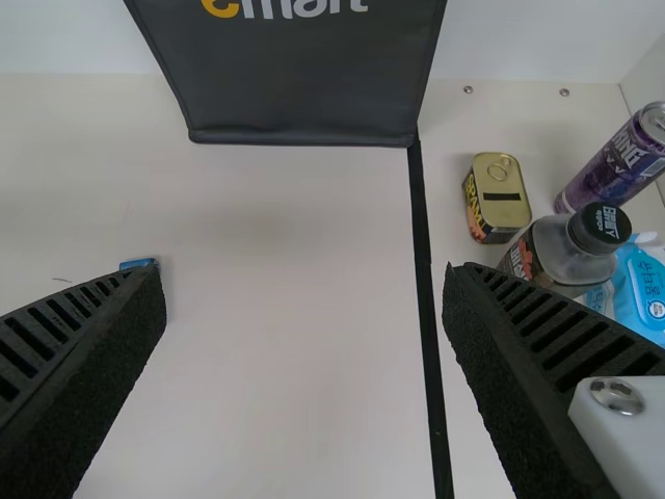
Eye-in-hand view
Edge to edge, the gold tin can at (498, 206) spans 6.6 cm.
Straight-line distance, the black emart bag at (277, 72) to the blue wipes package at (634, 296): 41.8 cm.
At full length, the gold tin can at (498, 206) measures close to 11.0 cm.
